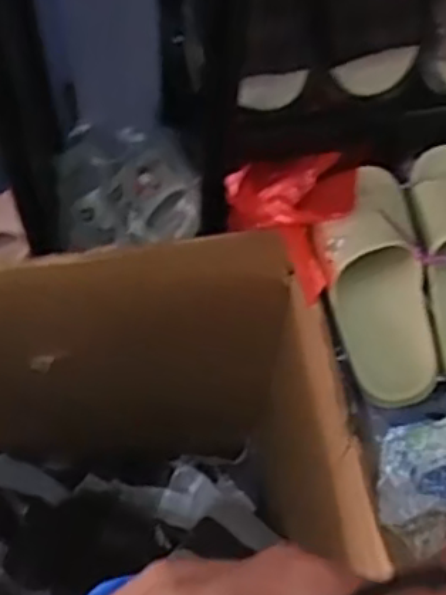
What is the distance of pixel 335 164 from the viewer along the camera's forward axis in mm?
814

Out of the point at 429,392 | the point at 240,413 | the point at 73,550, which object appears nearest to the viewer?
the point at 429,392

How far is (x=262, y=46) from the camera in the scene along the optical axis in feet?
2.52

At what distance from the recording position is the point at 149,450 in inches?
55.71

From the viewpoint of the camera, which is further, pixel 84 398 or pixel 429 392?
pixel 84 398

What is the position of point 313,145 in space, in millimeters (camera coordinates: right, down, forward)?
(93, -156, 843)

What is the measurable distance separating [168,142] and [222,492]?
0.57 metres

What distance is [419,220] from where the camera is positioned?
79.8cm

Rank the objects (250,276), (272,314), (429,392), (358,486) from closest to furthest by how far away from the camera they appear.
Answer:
1. (358,486)
2. (429,392)
3. (250,276)
4. (272,314)

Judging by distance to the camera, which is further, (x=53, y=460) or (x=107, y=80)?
(x=53, y=460)

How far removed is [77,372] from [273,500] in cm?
41.3

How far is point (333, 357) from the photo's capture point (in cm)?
76.5

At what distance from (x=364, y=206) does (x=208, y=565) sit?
505 millimetres

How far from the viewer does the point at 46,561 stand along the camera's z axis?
1116 millimetres

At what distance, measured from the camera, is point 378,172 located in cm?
82.8

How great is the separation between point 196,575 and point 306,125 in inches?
23.39

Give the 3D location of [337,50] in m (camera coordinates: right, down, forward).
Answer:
(0.109, -0.236, 0.790)

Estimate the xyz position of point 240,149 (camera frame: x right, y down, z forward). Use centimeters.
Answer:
(1.8, -15.5, 85.2)

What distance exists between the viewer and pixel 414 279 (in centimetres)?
77.4

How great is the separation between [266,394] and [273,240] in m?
0.45

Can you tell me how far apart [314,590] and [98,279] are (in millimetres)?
602

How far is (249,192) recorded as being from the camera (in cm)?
80.0

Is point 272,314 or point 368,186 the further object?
point 272,314
